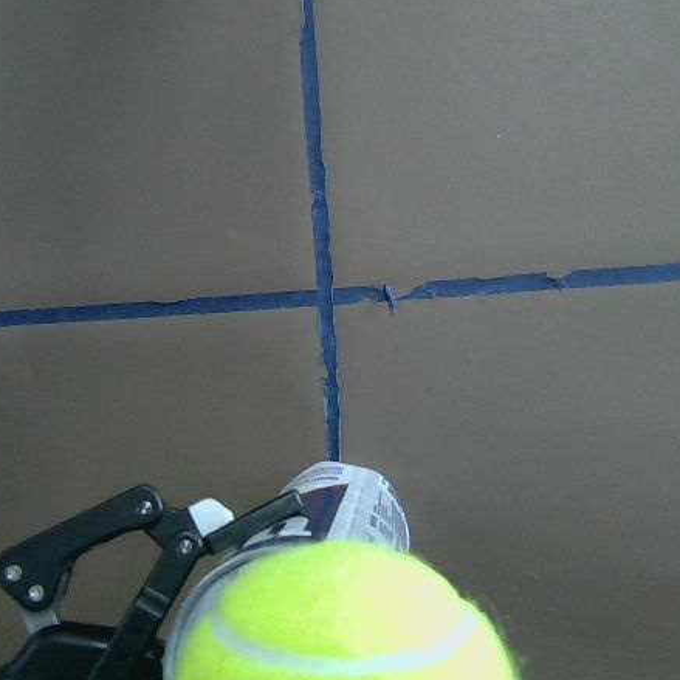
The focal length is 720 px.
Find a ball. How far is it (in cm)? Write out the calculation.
Position in the image: (327, 625)
Opposite edges: (195, 625), (491, 625)
Apparent size = 491 - 195 = 296 px
Actual size ~ 6.3 cm
Distance = focal length * actual size / apparent size = 720 * 6.3 / 296 = 15.3 cm
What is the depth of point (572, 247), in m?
0.40
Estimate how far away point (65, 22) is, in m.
0.46
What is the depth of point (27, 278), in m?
0.46
